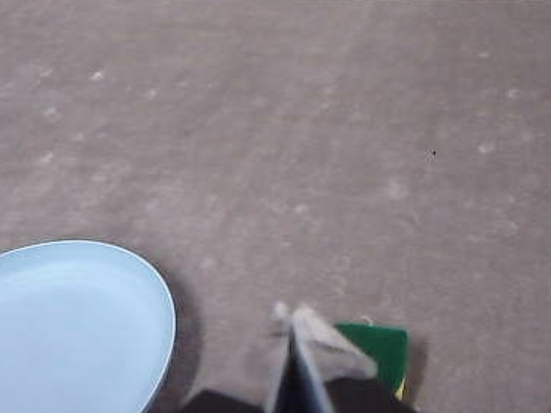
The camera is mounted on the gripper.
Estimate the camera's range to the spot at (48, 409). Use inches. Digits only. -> 16.4
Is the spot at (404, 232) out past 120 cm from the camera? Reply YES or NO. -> NO
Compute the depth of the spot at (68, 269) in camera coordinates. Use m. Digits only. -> 0.493
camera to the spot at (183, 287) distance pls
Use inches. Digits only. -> 18.9
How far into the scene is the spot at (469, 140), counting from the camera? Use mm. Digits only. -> 557
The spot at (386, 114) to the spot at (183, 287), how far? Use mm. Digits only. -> 247
